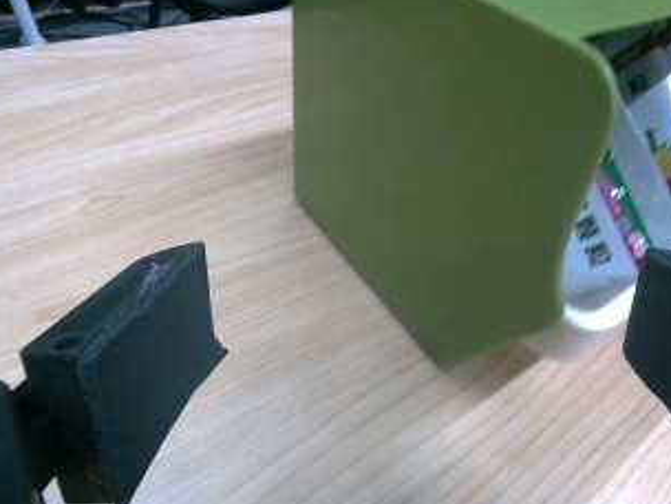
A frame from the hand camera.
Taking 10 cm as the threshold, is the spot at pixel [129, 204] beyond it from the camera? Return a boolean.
true
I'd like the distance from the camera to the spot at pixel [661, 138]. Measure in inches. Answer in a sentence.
Looking through the camera, the spot at pixel [661, 138] is about 6.6 in away.
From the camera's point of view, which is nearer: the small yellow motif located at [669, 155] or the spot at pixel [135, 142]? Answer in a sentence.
Between the spot at pixel [135, 142] and the small yellow motif located at [669, 155], the nearer to the camera turns out to be the small yellow motif located at [669, 155].
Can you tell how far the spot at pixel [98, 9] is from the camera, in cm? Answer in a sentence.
From where the picture was taken, the spot at pixel [98, 9] is about 189.7 cm away.
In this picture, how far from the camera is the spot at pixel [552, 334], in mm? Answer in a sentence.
The spot at pixel [552, 334] sits 133 mm from the camera.
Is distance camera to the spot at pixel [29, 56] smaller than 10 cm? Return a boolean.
false
